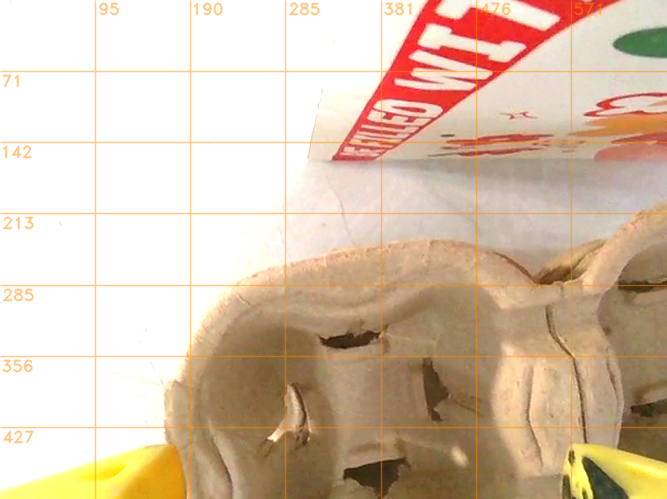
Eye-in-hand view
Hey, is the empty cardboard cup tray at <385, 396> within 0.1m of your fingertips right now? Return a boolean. true
